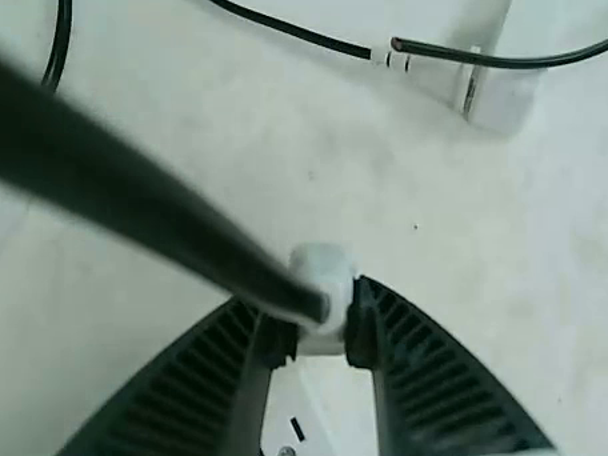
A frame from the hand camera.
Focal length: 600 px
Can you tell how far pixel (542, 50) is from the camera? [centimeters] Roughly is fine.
21 centimeters.
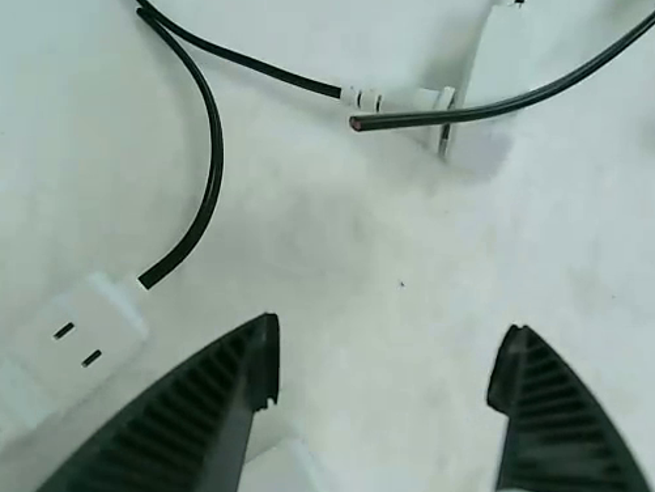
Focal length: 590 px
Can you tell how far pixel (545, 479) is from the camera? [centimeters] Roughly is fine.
8 centimeters.
